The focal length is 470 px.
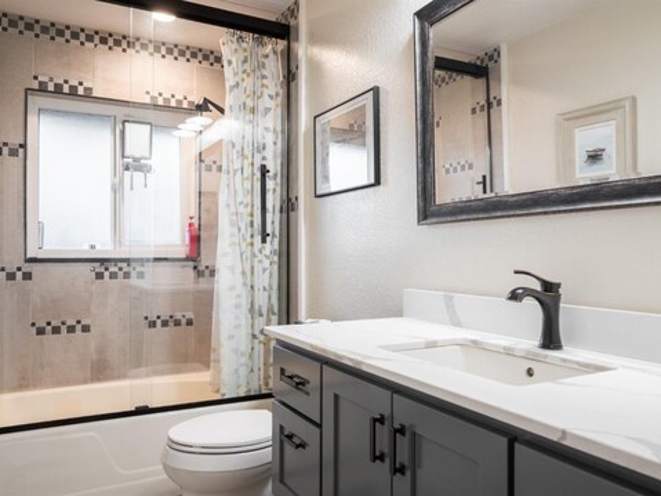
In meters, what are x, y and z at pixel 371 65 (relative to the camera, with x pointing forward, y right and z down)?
(2.09, 0.18, -0.80)

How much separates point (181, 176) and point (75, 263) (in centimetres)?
89

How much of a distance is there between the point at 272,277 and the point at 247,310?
242 mm

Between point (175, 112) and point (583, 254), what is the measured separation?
2299 millimetres

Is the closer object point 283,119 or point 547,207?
point 547,207

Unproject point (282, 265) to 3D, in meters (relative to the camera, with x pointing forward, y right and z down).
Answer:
(2.82, -0.29, 0.11)

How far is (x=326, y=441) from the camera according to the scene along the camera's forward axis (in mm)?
1247

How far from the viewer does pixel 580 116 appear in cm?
124

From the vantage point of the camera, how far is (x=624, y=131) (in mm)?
1140

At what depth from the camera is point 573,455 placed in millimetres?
670

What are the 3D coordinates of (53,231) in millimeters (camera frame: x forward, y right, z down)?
(2822, -1700, -102)

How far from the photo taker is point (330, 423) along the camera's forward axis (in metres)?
1.23

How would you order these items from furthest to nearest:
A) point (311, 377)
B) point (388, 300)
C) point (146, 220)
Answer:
1. point (146, 220)
2. point (388, 300)
3. point (311, 377)

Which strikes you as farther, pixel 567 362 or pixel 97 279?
pixel 97 279

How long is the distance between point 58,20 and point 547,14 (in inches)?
107

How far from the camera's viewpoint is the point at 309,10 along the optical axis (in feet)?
8.58

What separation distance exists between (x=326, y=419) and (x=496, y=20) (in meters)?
1.29

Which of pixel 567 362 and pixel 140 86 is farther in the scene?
pixel 140 86

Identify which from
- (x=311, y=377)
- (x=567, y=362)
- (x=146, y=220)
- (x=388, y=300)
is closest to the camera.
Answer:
(x=567, y=362)

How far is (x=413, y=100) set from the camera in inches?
72.2

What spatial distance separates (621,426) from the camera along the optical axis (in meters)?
0.67

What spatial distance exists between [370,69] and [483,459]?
173 centimetres

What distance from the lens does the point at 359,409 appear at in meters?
1.11
